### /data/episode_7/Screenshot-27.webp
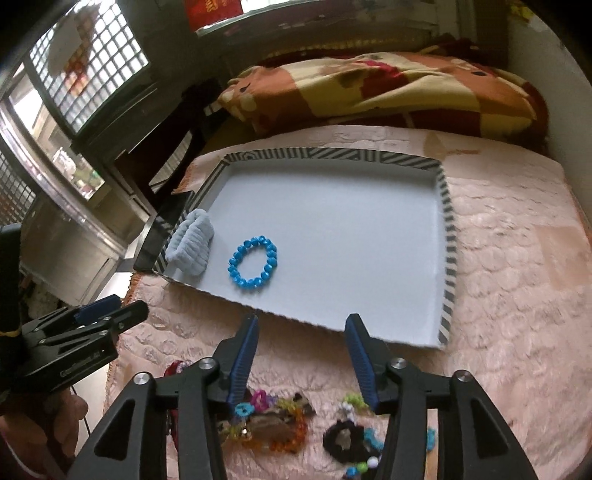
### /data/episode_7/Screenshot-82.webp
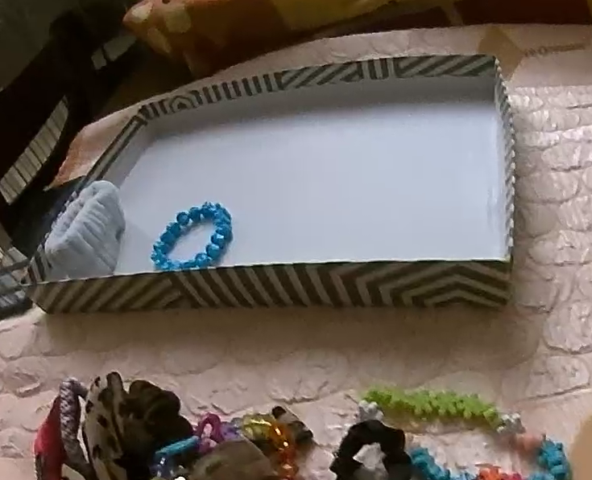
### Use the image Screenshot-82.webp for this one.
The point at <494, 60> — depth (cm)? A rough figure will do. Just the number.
35

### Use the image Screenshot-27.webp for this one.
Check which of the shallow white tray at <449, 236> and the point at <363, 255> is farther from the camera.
point at <363, 255>

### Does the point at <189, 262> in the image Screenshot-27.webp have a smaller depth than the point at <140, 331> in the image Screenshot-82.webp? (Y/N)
Y

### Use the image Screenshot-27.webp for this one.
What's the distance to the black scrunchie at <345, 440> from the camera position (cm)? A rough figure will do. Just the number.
14

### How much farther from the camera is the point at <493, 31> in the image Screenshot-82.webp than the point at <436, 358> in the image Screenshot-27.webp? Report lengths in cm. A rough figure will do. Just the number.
25

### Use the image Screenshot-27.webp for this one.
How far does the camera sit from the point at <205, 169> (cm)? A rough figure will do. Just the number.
38

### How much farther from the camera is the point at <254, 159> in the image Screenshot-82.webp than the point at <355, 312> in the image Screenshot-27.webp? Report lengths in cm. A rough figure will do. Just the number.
18

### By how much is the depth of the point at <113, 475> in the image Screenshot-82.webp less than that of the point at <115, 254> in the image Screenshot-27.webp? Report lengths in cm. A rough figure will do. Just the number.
138

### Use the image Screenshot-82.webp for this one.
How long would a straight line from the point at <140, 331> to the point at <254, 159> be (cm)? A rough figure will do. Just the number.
16

